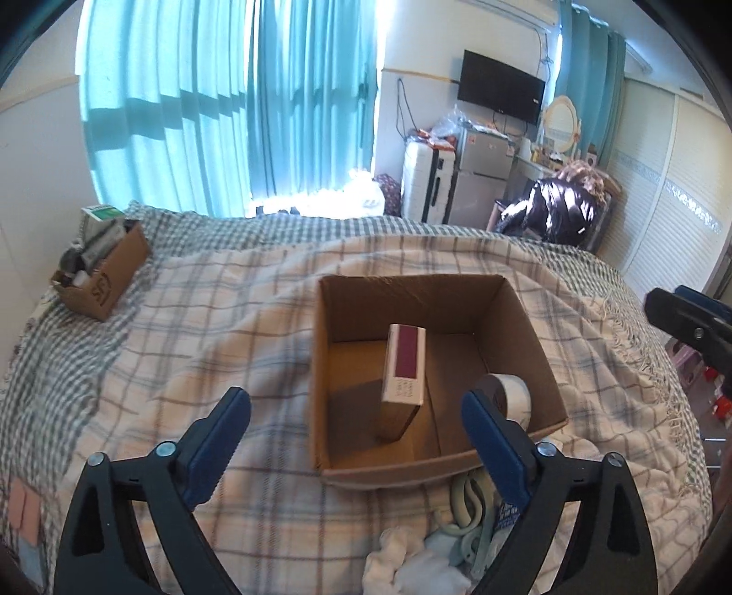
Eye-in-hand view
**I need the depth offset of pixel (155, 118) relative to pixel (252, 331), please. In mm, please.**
Estimated 329 millimetres.

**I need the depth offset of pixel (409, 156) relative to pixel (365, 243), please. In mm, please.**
Estimated 1213 millimetres.

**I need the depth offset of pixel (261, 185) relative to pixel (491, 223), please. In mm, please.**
Estimated 537 millimetres.

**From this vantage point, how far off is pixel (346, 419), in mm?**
About 286 millimetres.

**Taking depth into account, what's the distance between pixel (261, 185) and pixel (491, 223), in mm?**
Close to 1737 millimetres.

